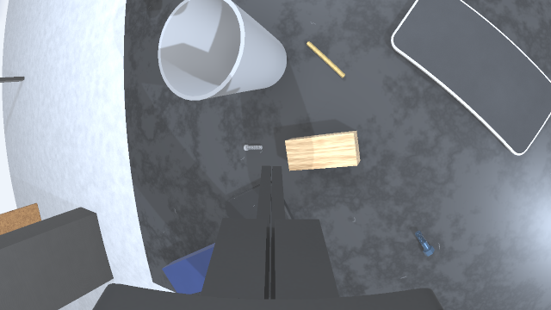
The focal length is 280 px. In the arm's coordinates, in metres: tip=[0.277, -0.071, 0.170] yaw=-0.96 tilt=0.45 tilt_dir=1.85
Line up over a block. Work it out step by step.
Block: pixel (323, 151)
Going straight down, the gripper lands at: (317, 150)
Offset right in the image: about 0.005 m
Offset up in the image: about 0.000 m
Image right, in the arm's axes = (cos(yaw), sin(yaw)) = (cos(-0.96), sin(-0.96)) = (0.574, -0.819)
Image up, in the arm's axes = (-sin(yaw), cos(yaw)) = (0.819, 0.574)
Move = offset right * image right + offset up * image up = 0.005 * (0.574, -0.819) + 0.000 * (0.819, 0.574) = (0.003, -0.004) m
New position = tip + move = (0.277, -0.071) + (0.003, -0.004) = (0.280, -0.075) m
Length of the move = sqrt(0.003^2 + (-0.004)^2) = 0.005 m
Lined up before the move (within 0.02 m)? 0.005 < 0.02, so yes
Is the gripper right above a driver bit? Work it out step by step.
Driver bit: pixel (325, 59)
Going straight down, the gripper lands at: (317, 150)
Offset right in the image: about 0.001 m
Offset up in the image: about 0.081 m
Image right, in the arm's axes = (cos(yaw), sin(yaw)) = (cos(-0.96), sin(-0.96)) = (0.574, -0.819)
Image up, in the arm's axes = (-sin(yaw), cos(yaw)) = (0.819, 0.574)
Move = offset right * image right + offset up * image up = 0.001 * (0.574, -0.819) + 0.081 * (0.819, 0.574) = (0.067, 0.046) m
New position = tip + move = (0.277, -0.071) + (0.067, 0.046) = (0.344, -0.025) m
Length of the move = sqrt(0.067^2 + 0.046^2) = 0.081 m
Lined up (within 0.02 m)? 0.081 >= 0.02, so no
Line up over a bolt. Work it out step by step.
Bolt: pixel (251, 147)
Going straight down, the gripper lands at: (317, 150)
Offset right in the image: about -0.074 m
Offset up in the image: about -0.006 m
Image right, in the arm's axes = (cos(yaw), sin(yaw)) = (cos(-0.96), sin(-0.96)) = (0.574, -0.819)
Image up, in the arm's axes = (-sin(yaw), cos(yaw)) = (0.819, 0.574)
Move = offset right * image right + offset up * image up = -0.074 * (0.574, -0.819) + (-0.006) * (0.819, 0.574) = (-0.047, 0.057) m
New position = tip + move = (0.277, -0.071) + (-0.047, 0.057) = (0.230, -0.014) m
Length of the move = sqrt((-0.047)^2 + 0.057^2) = 0.074 m
Lined up before the move (within 0.02 m)? 0.074 >= 0.02, so no
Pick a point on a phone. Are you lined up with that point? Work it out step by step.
Phone: pixel (477, 68)
Going straight down, the gripper lands at: (317, 150)
Offset right in the image: about 0.137 m
Offset up in the image: about 0.081 m
Image right, in the arm's axes = (cos(yaw), sin(yaw)) = (cos(-0.96), sin(-0.96)) = (0.574, -0.819)
Image up, in the arm's axes = (-sin(yaw), cos(yaw)) = (0.819, 0.574)
Move = offset right * image right + offset up * image up = 0.137 * (0.574, -0.819) + 0.081 * (0.819, 0.574) = (0.145, -0.066) m
New position = tip + move = (0.277, -0.071) + (0.145, -0.066) = (0.422, -0.137) m
Length of the move = sqrt(0.145^2 + (-0.066)^2) = 0.159 m
Lined up (within 0.02 m)? 0.159 >= 0.02, so no
